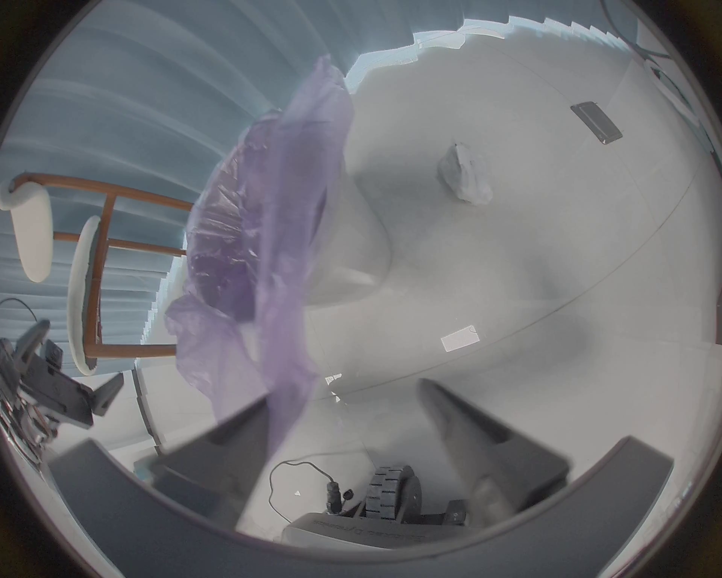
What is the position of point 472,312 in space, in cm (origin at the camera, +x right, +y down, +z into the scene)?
(18.2, 3.6, 28.8)

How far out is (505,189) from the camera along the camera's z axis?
0.27 m

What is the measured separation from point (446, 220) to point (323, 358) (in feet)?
1.18

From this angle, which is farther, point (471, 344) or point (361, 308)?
point (361, 308)

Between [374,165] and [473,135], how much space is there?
0.21 m

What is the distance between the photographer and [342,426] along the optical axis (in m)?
0.37

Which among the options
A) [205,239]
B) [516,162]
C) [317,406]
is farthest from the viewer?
[317,406]

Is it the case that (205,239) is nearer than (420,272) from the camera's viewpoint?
Yes

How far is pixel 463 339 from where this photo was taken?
0.29 meters

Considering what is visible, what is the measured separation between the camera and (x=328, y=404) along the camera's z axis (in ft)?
1.27

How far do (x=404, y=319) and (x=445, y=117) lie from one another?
0.43m

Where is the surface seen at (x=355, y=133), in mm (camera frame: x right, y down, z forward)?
(-10, -374, 390)

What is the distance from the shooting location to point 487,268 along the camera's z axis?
0.922 feet

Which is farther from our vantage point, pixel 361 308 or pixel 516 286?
pixel 361 308

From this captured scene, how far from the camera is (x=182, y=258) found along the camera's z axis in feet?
2.44

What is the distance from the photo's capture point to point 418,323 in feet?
1.06

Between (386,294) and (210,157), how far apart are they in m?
0.74

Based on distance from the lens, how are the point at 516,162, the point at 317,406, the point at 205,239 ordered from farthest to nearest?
the point at 317,406
the point at 516,162
the point at 205,239

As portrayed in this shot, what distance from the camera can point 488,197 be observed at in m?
0.27

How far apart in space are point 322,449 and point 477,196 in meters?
0.62

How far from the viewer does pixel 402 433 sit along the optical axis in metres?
0.32

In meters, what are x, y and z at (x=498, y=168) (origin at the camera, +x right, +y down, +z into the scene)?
(0.250, -0.219, 0.270)

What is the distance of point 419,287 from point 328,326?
0.642 feet
